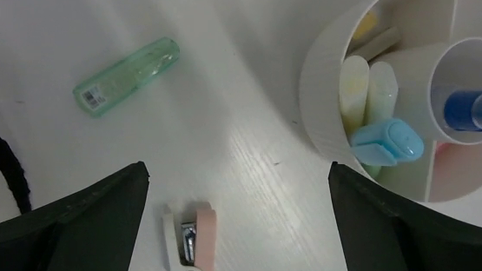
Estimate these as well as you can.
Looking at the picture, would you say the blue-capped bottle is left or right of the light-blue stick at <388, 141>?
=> right
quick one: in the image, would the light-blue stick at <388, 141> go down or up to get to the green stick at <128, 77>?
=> up
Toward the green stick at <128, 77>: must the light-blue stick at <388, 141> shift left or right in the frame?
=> left
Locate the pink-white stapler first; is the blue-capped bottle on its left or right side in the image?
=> right
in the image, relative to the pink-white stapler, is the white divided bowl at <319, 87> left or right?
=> right
